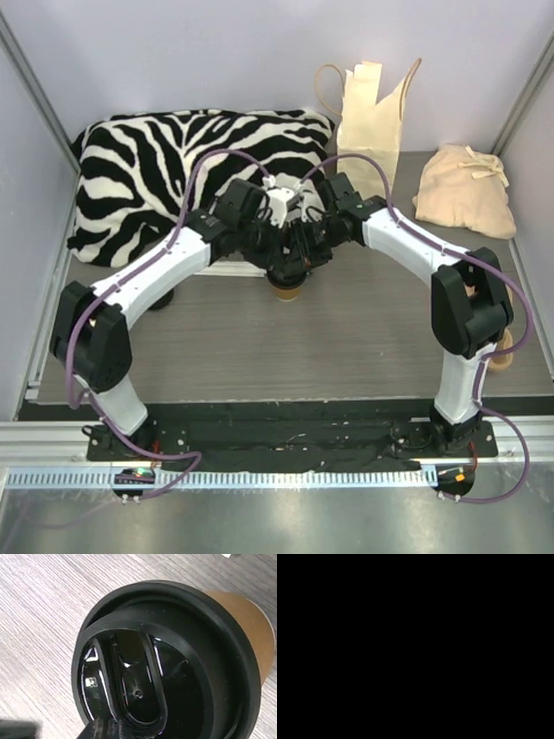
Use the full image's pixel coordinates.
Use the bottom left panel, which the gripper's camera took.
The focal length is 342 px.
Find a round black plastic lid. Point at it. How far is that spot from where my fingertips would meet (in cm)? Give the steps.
Where the fingertips would meet: at (106, 728), depth ≈ 14.9 cm
Round black plastic lid: at (207, 697), depth ≈ 11.7 cm
Ahead = object depth - fingertip depth = 11.7 - 14.9 = -3.2 cm
Right of the fingertips ≈ 3.5 cm
Down from the fingertips ≈ -1.4 cm
Total distance = √(ahead² + right² + down²) = √((-3.2)² + 3.5² + (-1.4)²) = 4.9 cm
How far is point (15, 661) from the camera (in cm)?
36.2
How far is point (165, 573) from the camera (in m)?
0.23
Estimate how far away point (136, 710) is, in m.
0.14
